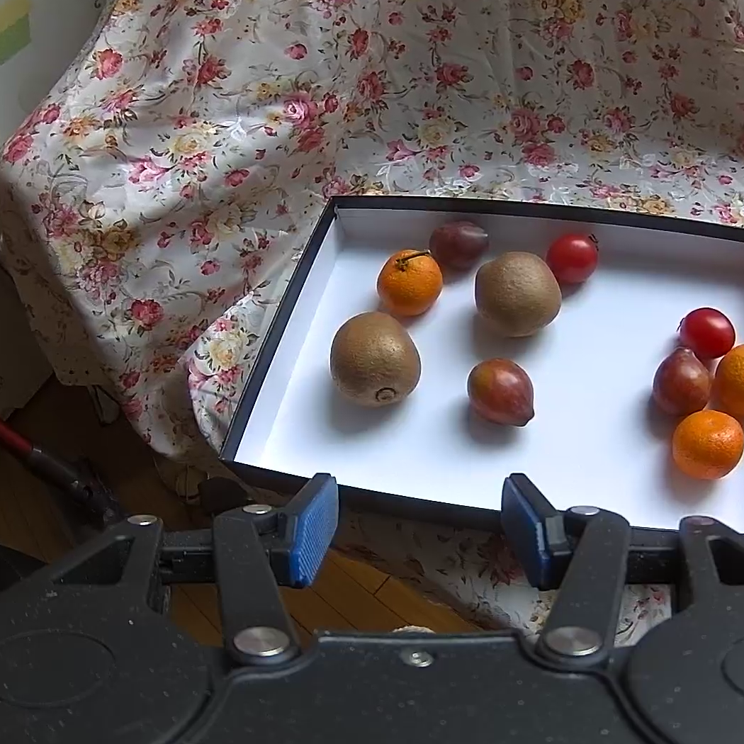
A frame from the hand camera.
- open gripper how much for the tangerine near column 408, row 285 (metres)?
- 0.042 m
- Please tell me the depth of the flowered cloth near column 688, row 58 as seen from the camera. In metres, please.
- 0.389 m
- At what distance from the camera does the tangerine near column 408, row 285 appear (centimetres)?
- 33.5 cm
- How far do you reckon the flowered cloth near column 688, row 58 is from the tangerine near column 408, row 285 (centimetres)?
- 35.3 cm
